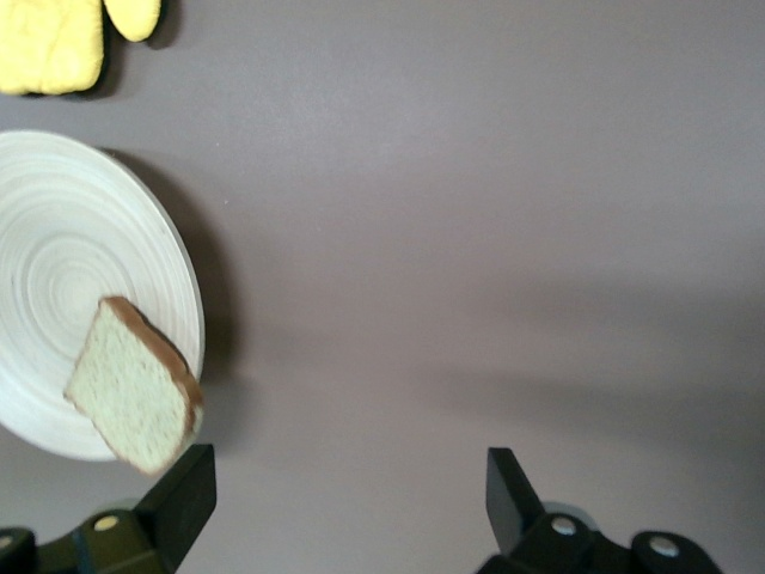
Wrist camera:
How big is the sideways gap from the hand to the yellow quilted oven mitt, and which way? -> The sideways correction needed to align the end effector with the yellow quilted oven mitt is 10.3 in to the left.
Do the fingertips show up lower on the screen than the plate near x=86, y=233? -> Yes.
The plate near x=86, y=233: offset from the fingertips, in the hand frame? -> Relative to the gripper's fingertips, the plate is positioned 10.1 in to the left, 3.1 in up and 10.4 in forward.
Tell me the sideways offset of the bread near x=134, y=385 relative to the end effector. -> Taken left-right from the claw, the bread near x=134, y=385 is located 8.3 in to the left.
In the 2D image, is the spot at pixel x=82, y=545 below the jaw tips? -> Yes.
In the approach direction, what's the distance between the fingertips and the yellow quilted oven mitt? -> The forward offset of the yellow quilted oven mitt from the gripper's fingertips along the approach axis is 9.7 in.
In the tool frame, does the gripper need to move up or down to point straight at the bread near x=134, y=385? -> For pointing at the bread near x=134, y=385, the required vertical shift in gripper coordinates is down.
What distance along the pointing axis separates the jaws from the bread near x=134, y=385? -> Along the tool axis, the bread near x=134, y=385 sits beyond the tool tip by 9.5 in.
